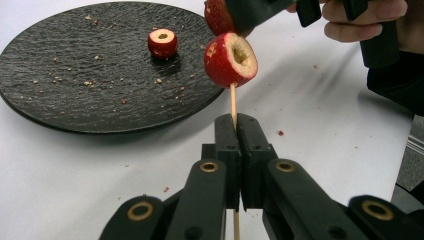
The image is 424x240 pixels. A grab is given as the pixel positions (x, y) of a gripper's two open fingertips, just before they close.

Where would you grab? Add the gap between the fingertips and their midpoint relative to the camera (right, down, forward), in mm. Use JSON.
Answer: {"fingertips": [[136, 44], [186, 47]], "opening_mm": 51, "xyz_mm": [-52, -77, 224]}

